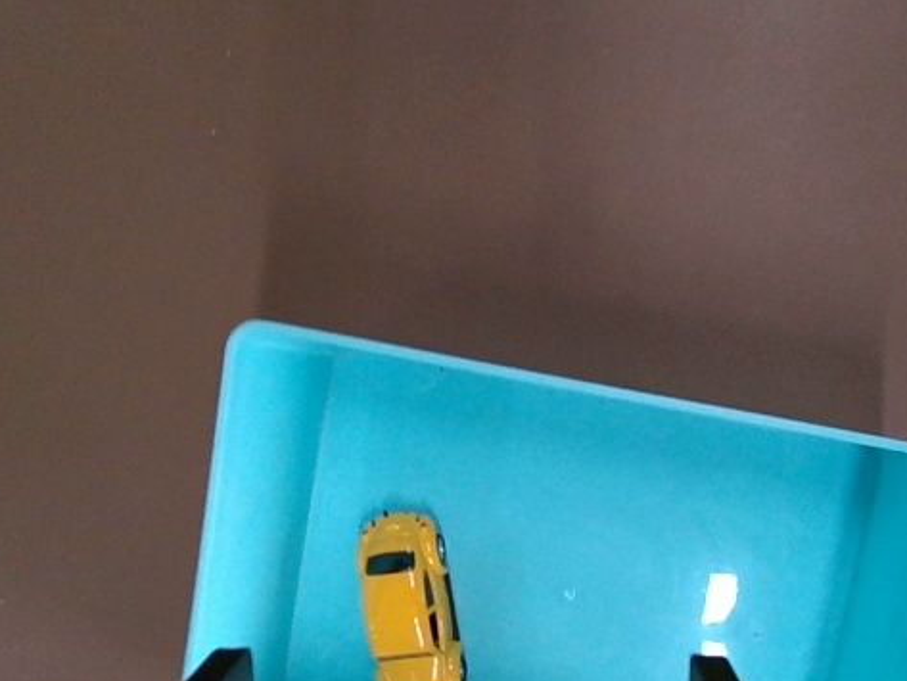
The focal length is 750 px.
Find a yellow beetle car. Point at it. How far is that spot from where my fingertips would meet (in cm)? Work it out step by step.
Where the fingertips would meet: pixel (477, 670), depth ≈ 16.4 cm
Yellow beetle car: pixel (403, 574), depth ≈ 37.9 cm
Forward = object depth − fingertip depth = 37.9 − 16.4 = 21.5 cm
Right of the fingertips ≈ -5.2 cm
Down from the fingertips ≈ 2.9 cm
Distance = √(forward² + right² + down²) = √(21.5² + (-5.2)² + 2.9²) = 22.3 cm
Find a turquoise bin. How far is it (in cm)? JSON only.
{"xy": [629, 532], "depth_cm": 40.1}
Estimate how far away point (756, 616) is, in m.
0.397
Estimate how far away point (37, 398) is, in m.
0.432
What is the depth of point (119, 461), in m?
0.430
